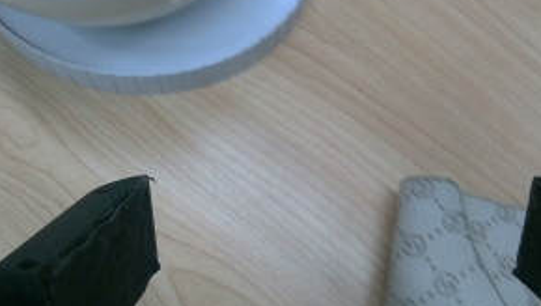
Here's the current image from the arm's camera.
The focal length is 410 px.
please estimate depth for the spot at pixel 465,161 Answer: Its depth is about 18.9 cm.
please estimate depth for the spot at pixel 303,140 Answer: Its depth is about 18.8 cm.
please estimate depth for the spot at pixel 523,168 Answer: Its depth is about 19.0 cm.
please estimate depth for the spot at pixel 138,27 Answer: Its depth is about 19.2 cm.
please estimate depth for the spot at pixel 262,19 Answer: Its depth is about 19.6 cm.
please estimate depth for the spot at pixel 38,19 Answer: Its depth is about 18.9 cm.
